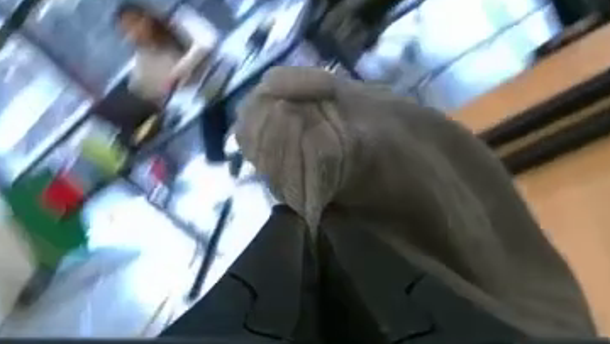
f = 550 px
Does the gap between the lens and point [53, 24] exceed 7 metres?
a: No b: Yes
a
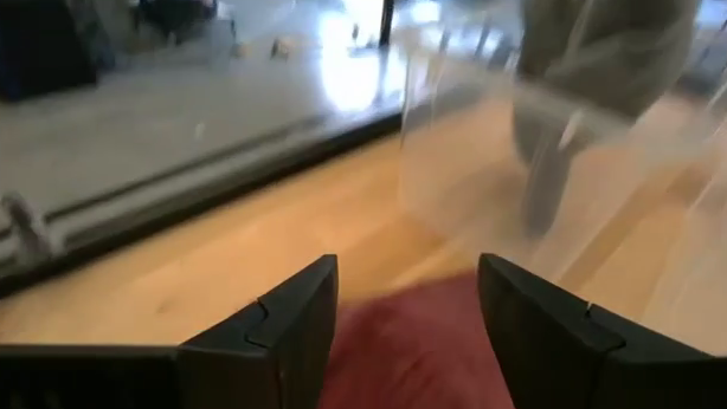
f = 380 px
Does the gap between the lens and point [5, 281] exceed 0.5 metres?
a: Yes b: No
b
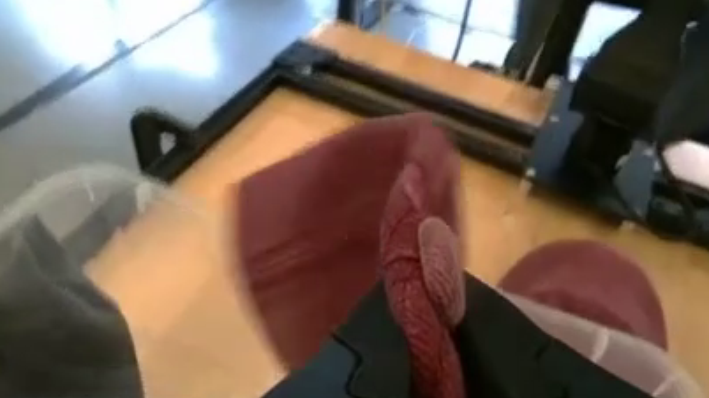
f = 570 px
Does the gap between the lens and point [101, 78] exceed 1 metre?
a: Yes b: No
a
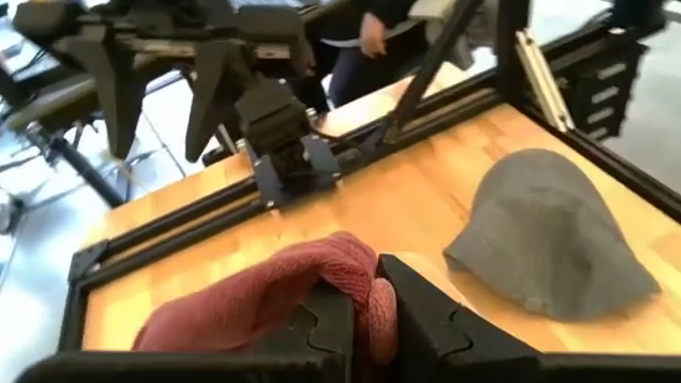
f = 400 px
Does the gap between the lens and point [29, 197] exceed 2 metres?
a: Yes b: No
a
